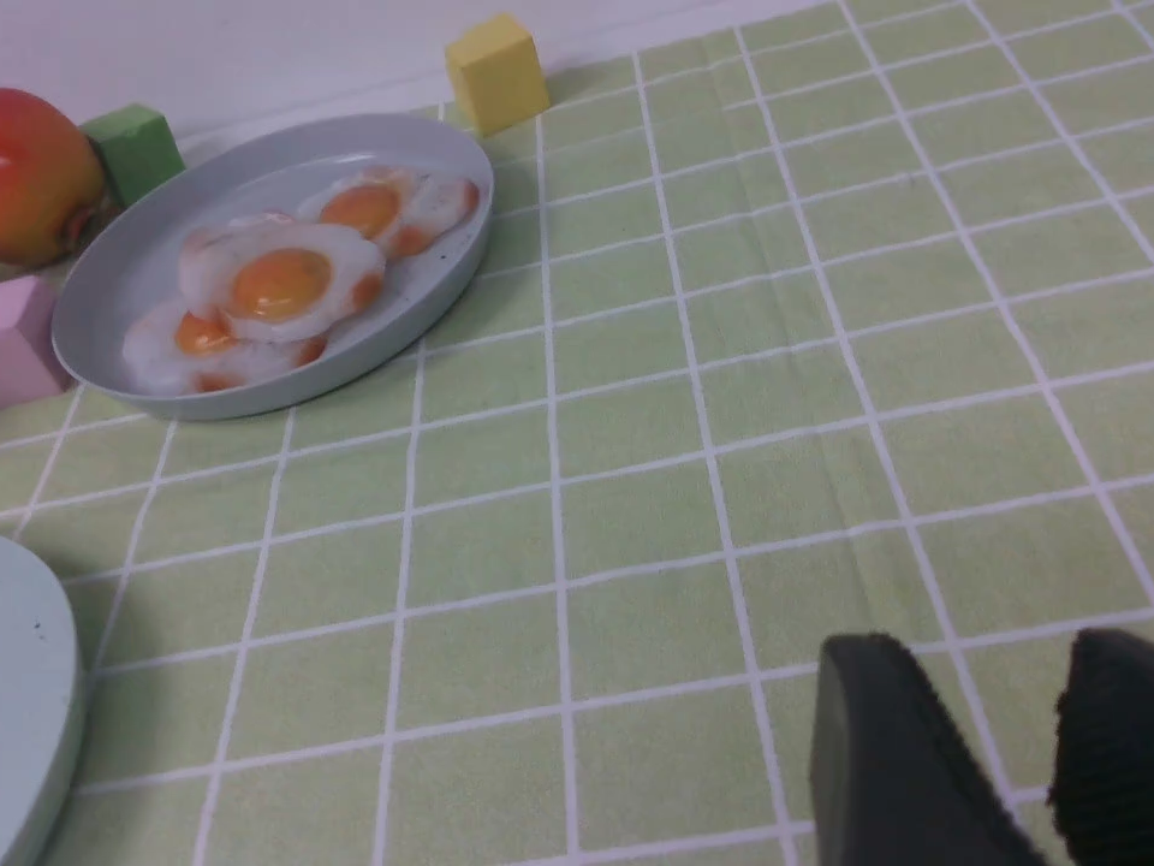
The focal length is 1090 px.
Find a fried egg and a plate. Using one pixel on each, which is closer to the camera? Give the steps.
Fried egg: pixel (402, 206), depth ≈ 46.1 cm
Plate: pixel (289, 164), depth ≈ 51.3 cm
Compare the depths: 46.1 < 51.3
Closer to the camera: fried egg
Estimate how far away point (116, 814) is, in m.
0.293
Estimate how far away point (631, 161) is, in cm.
45.6
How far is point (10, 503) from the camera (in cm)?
40.0
